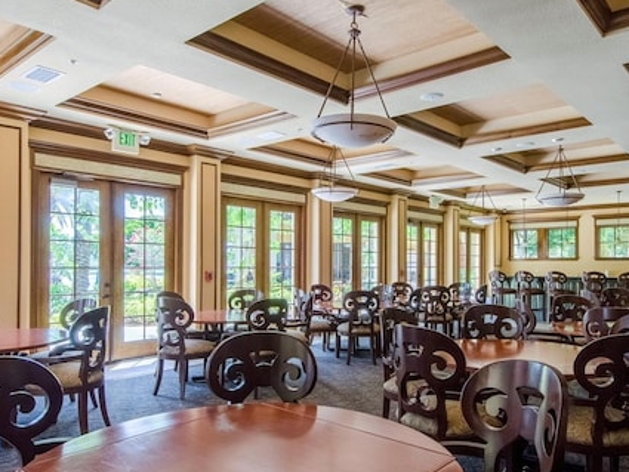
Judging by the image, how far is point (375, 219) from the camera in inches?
377

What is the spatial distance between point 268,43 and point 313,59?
446mm

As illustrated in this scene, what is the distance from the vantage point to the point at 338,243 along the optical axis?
8.85 meters

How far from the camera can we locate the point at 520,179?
321 inches

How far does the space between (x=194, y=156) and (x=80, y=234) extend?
1.62 metres

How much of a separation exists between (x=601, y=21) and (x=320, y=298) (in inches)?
199

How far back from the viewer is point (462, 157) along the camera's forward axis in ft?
21.5

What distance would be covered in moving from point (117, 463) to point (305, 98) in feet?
11.3

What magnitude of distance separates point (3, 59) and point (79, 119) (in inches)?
49.9

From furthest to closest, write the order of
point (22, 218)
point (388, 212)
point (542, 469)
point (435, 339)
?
point (388, 212)
point (22, 218)
point (435, 339)
point (542, 469)

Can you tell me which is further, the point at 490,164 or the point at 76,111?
the point at 490,164

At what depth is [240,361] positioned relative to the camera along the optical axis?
2086mm

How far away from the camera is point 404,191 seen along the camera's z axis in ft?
31.9

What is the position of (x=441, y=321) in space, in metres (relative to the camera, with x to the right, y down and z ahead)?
(1.73, 1.17, 6.79)

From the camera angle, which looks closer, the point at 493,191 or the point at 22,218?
the point at 22,218

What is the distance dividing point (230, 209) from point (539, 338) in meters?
4.25

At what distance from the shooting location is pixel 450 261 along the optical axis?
11.3 m

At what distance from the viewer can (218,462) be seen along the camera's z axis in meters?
1.40

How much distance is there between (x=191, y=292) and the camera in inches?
250

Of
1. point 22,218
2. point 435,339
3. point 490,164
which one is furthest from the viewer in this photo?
point 490,164

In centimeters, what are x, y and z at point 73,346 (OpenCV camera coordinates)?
(-169, 78, 359)

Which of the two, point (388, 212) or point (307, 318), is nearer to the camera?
point (307, 318)

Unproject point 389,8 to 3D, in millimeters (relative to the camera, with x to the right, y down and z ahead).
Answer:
(483, -1446, 3258)
